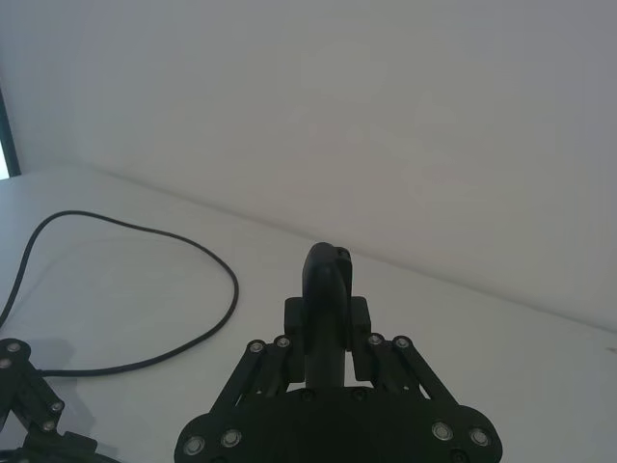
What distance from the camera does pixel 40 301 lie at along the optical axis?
379mm

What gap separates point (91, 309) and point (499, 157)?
46.4 centimetres

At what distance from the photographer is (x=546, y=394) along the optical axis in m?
0.350

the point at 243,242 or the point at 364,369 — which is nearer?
the point at 364,369

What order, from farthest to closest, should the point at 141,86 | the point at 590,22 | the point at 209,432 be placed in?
the point at 141,86
the point at 590,22
the point at 209,432

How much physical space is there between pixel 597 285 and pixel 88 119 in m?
0.809

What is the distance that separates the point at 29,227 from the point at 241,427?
53.1 cm

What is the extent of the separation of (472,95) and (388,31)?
11.6 centimetres

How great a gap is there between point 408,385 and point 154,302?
0.334 m

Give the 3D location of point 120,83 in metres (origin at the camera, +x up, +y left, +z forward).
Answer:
(0.237, 0.305, 0.602)

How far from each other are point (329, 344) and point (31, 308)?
14.07 inches

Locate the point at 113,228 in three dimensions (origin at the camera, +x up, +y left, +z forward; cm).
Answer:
(0.5, 26.4, 50.5)

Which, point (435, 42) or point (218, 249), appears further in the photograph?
point (218, 249)

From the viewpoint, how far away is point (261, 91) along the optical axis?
507mm

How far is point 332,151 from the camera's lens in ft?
1.650

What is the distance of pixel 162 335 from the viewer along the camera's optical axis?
358 mm

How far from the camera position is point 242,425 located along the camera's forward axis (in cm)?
10.2

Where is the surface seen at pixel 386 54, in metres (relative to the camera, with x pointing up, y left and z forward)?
(0.199, -0.085, 0.423)

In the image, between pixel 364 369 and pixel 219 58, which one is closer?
pixel 364 369

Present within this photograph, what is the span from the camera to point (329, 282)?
5.94 inches

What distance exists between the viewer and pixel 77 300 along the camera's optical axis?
38.7cm

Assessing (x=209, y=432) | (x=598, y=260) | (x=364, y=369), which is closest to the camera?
(x=209, y=432)

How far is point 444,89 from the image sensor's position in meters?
0.414
